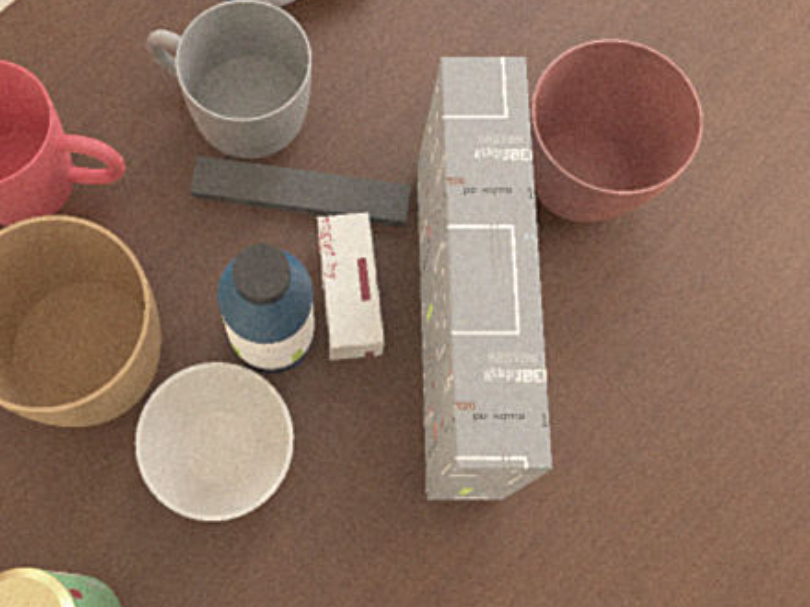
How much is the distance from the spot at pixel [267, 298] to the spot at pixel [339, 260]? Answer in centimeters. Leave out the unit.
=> 11.5
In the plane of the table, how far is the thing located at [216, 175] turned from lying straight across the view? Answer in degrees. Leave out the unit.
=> 7
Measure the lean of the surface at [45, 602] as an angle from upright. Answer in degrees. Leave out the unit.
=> 90
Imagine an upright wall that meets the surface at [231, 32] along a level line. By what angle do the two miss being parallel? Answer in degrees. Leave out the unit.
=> 3
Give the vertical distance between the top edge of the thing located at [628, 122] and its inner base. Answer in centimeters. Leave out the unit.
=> 9.0
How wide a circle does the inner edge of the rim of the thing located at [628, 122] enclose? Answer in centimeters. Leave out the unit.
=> 9.4
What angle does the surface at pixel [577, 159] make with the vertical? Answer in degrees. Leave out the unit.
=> 90
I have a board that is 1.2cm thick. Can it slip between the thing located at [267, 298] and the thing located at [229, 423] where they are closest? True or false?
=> false
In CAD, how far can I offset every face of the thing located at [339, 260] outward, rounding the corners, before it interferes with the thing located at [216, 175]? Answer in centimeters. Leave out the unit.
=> 0.6
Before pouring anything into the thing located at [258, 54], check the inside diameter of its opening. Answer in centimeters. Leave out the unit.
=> 8.0
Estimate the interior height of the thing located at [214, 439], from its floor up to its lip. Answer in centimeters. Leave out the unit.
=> 3.2
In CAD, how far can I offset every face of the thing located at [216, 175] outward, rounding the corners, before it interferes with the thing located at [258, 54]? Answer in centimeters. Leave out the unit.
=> 0.5
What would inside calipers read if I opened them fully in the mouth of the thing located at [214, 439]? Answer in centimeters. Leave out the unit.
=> 8.6
